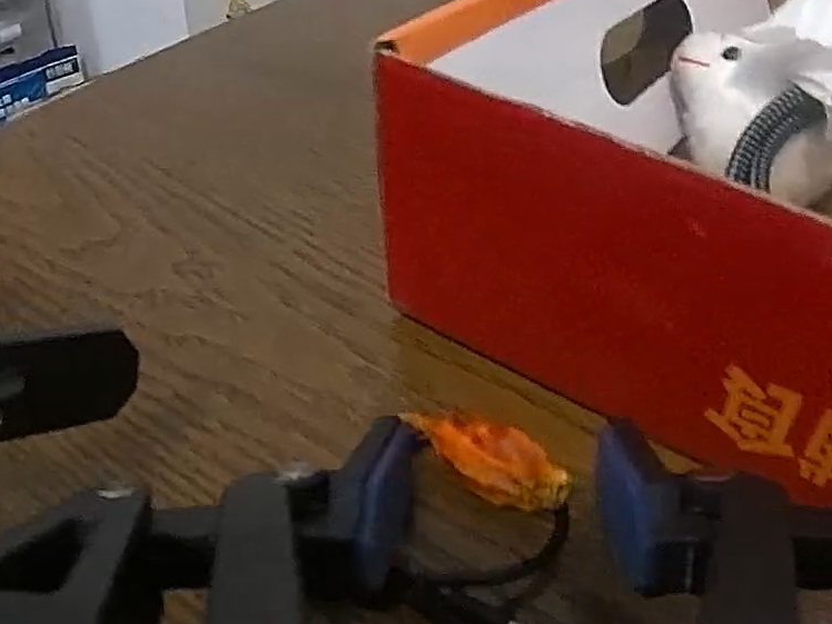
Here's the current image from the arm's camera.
* **measured depth of the orange wrapper:** 6.3 inches
* **gripper opening for the orange wrapper:** 0.6 inches
* **the orange wrapper tip-to-tip length:** 1.2 inches
* **dist the worktop at x=238, y=216 to the red box at x=728, y=327:** 6.3 inches
